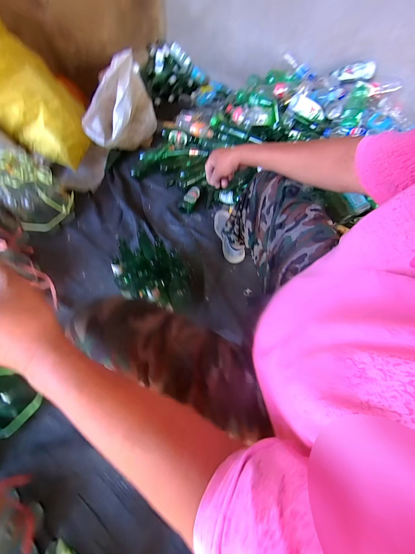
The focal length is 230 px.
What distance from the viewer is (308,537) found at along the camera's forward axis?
0.154m

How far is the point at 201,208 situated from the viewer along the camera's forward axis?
1.117 metres

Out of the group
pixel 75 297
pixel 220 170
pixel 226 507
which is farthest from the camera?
pixel 75 297

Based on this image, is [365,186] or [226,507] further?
[365,186]

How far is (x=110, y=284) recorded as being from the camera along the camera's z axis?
936 mm

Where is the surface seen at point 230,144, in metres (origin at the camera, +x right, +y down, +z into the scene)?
(0.116, -0.668, 1.110)

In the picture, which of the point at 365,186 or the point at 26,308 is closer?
the point at 26,308

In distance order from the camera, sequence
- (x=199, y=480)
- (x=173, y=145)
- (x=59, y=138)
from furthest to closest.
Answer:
1. (x=173, y=145)
2. (x=59, y=138)
3. (x=199, y=480)

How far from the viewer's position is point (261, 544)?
0.172 metres

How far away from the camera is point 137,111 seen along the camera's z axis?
107.3 centimetres

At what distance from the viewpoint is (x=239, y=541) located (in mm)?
194

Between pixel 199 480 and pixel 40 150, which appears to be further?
pixel 40 150

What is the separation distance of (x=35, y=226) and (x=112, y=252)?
12.34 inches

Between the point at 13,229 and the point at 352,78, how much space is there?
5.375ft

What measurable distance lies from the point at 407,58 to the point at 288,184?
41.49 inches

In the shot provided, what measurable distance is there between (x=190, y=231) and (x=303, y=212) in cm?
62.7

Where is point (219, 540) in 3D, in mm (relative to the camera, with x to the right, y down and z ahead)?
(11, 222, 205)

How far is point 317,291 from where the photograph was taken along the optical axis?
29.7cm

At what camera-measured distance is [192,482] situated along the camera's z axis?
237 millimetres

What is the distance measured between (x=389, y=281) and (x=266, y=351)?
16.8cm

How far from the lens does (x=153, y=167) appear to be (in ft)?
3.805

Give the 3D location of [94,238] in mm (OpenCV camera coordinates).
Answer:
(-483, -168, 982)

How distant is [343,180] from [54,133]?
115.7 cm
